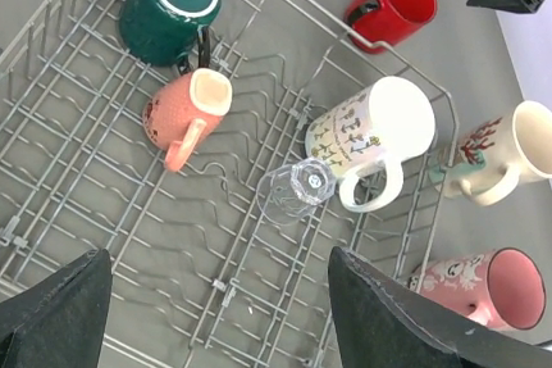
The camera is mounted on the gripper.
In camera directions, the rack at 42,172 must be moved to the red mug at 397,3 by 408 mm right, 235 mm up and 189 mm forward.
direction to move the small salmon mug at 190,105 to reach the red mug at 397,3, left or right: right
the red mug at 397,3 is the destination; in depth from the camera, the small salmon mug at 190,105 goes farther
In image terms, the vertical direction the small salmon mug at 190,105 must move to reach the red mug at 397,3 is up.
